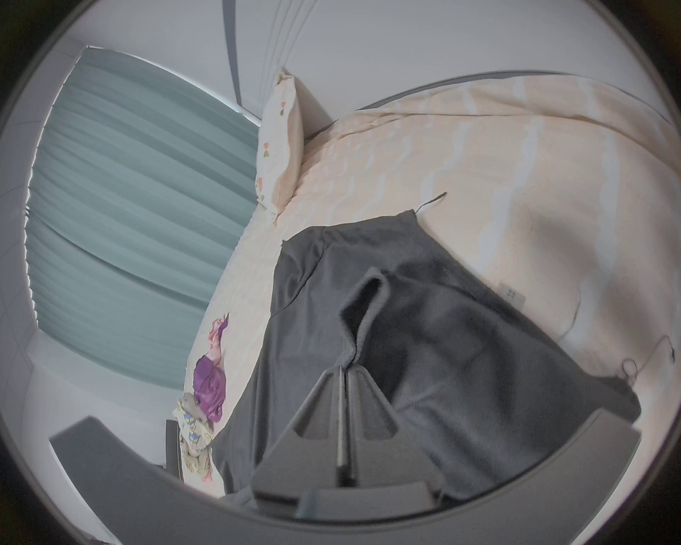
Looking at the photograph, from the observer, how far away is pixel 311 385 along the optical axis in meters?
0.17

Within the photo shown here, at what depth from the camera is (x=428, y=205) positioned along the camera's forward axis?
6.27 inches

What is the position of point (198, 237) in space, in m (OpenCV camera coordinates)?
(-1.126, -0.284, 1.224)

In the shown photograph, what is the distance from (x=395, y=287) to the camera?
0.14m

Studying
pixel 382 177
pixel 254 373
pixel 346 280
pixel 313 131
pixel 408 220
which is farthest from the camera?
pixel 313 131

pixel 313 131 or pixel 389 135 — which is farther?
pixel 313 131

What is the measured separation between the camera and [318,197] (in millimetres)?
358

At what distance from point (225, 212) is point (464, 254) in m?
1.57

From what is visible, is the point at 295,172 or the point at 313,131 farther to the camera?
the point at 313,131

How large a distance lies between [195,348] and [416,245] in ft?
5.14

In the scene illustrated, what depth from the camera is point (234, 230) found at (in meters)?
1.35

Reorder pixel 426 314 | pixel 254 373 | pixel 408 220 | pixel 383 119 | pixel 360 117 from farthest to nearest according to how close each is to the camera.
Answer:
pixel 360 117, pixel 383 119, pixel 254 373, pixel 408 220, pixel 426 314

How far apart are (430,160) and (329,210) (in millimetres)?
175

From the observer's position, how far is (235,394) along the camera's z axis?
1.040ft

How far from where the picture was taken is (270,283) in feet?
1.20

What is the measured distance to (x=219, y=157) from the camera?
3.471 ft

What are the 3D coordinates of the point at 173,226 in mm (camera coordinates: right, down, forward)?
(-1291, -356, 1092)

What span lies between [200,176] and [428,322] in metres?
1.61

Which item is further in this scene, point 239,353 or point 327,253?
point 239,353

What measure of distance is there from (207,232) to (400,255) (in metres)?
1.58

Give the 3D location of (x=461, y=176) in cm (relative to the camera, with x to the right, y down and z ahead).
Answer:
(11.4, -9.0, 14.0)

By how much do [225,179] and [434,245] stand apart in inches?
60.65

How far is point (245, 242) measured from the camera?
2.637 feet
